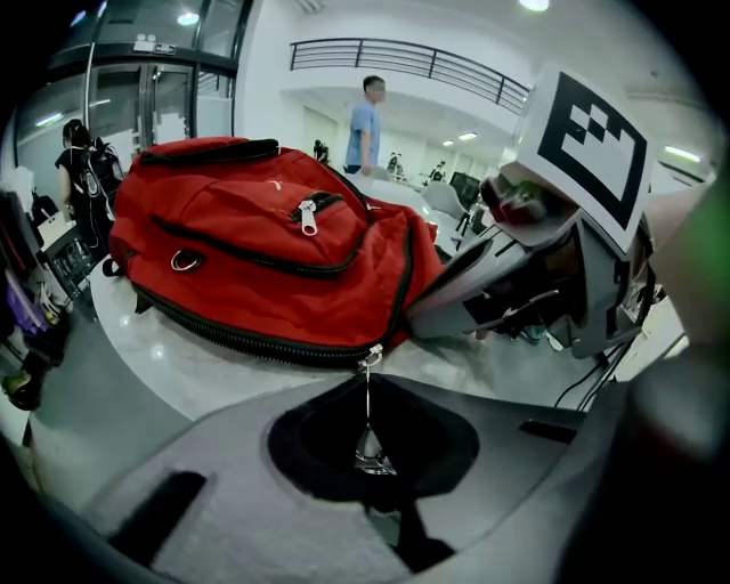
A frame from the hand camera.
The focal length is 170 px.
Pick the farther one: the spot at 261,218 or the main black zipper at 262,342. spot at 261,218
